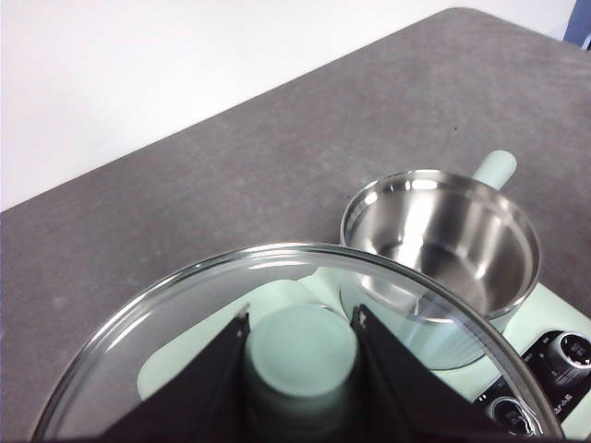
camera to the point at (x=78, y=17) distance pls The distance from the camera to the point at (x=78, y=17) is 0.506 m.
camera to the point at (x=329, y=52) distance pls The distance from the camera to the point at (x=329, y=52) is 0.786 m.
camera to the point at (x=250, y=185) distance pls The distance from the camera to the point at (x=250, y=185) is 0.593 m.
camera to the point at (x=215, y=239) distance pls The distance from the camera to the point at (x=215, y=239) is 0.533 m.
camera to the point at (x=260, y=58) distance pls The distance from the camera to the point at (x=260, y=58) is 0.702 m.
